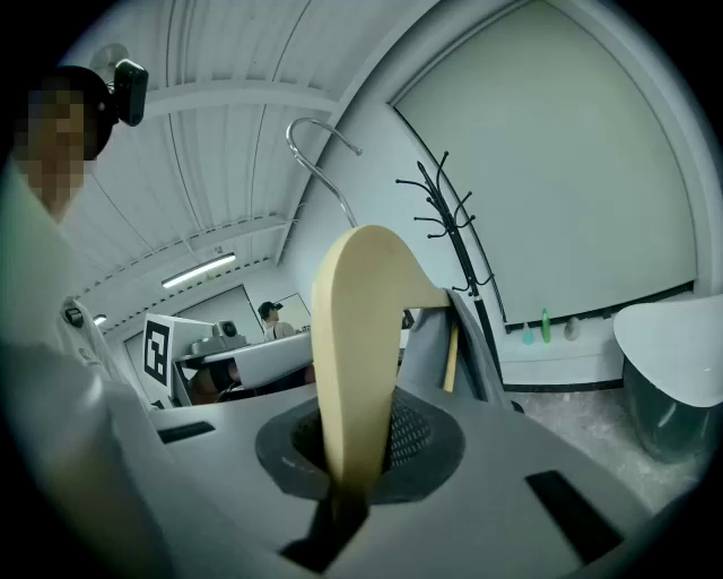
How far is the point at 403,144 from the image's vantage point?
3.326ft

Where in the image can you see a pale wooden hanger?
(356, 340)

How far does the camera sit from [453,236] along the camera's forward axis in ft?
2.601

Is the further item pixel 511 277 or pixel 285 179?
pixel 285 179

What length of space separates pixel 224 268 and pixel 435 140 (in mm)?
4475

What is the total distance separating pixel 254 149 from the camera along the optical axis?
47.99 inches

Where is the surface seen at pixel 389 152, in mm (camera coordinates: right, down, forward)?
(207, -1062, 1123)

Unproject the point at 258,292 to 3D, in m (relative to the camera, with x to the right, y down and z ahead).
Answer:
(-2.671, 0.116, 3.965)

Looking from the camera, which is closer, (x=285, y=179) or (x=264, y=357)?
(x=264, y=357)

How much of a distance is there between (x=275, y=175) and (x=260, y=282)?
3.051 meters

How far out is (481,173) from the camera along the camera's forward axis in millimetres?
864

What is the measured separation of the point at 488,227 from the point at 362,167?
46.20 inches

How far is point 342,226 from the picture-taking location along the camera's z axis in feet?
6.365

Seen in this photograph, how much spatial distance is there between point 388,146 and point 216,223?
93.97 inches

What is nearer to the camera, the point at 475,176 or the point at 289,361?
the point at 289,361

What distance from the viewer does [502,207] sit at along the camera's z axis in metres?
0.865

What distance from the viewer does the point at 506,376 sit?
974mm

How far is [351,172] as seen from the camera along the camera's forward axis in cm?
147.5
